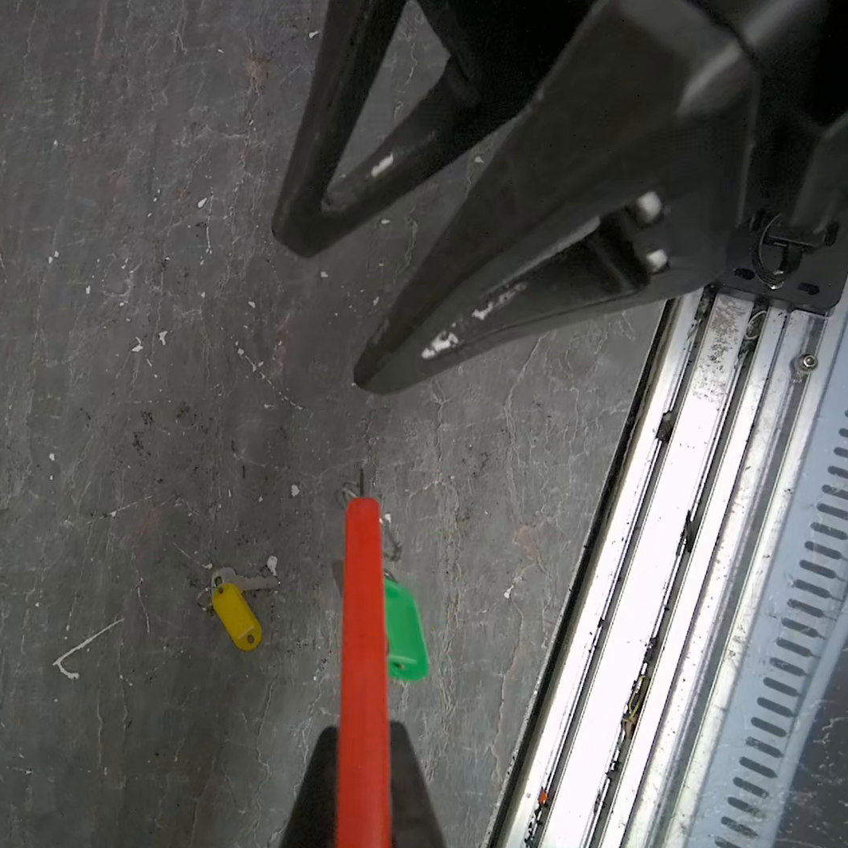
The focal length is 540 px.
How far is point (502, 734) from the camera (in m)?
0.334
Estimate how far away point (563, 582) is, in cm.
33.8
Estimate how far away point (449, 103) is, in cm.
13.3
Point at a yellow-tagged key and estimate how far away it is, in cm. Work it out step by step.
Position in the image: (230, 606)
Endpoints: (219, 585), (254, 647)
Size in the image = √((254 - 219)² + (647 - 585)²) = 71 px
Real size ≈ 4.9 cm
Distance from the camera = focal length · real size / size in the image = 540 · 4.9 / 71 = 37.3 cm
